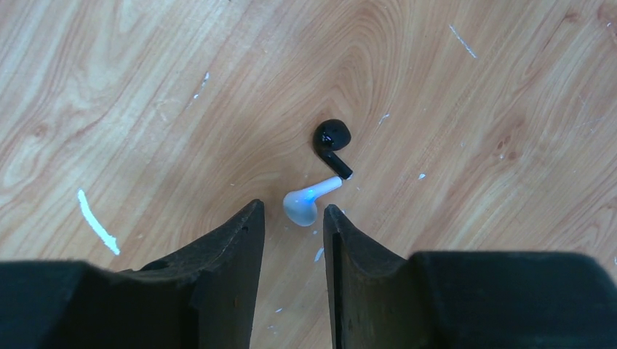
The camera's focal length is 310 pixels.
the white earbud located at (298, 201) vs the black earbud located at (332, 134) gripper proximity:
the white earbud
